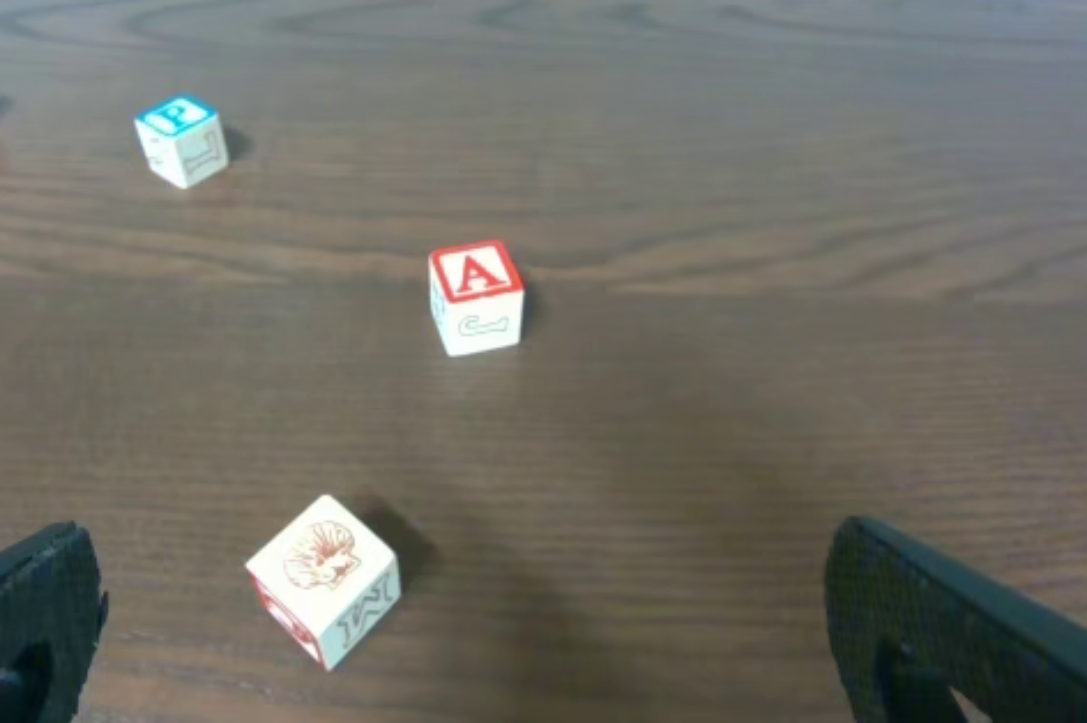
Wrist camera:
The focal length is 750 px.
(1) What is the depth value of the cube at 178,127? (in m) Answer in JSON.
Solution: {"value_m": 0.354}
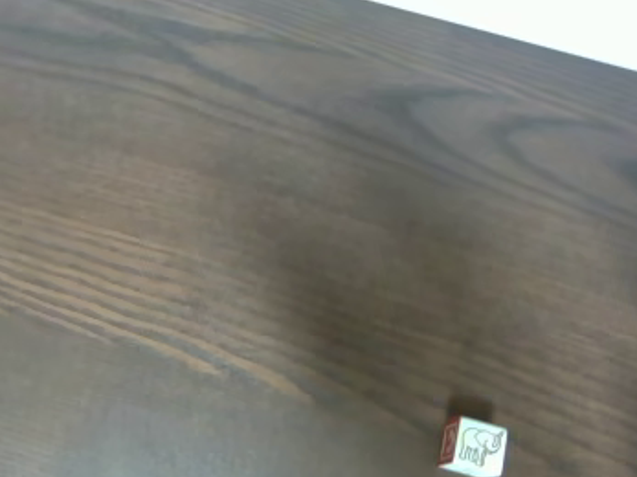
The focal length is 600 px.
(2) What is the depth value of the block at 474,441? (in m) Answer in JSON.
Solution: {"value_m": 0.364}
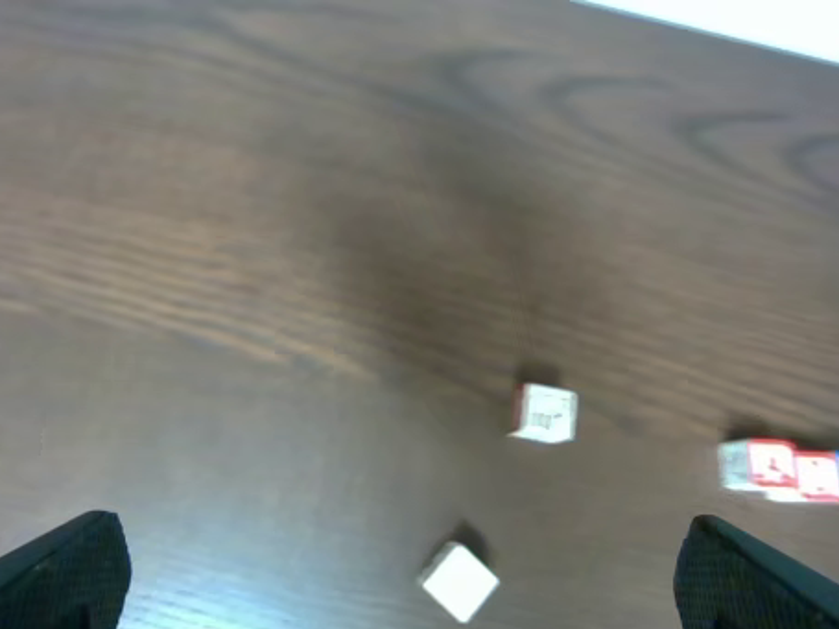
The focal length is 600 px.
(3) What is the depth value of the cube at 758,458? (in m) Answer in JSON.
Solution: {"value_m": 0.374}
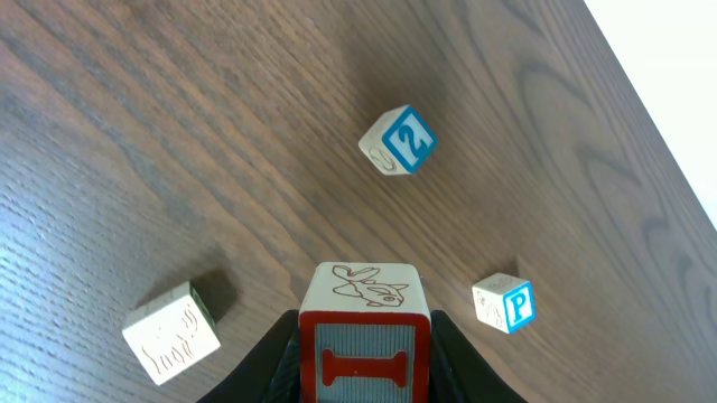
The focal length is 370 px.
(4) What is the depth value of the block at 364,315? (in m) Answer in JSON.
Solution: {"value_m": 0.080}
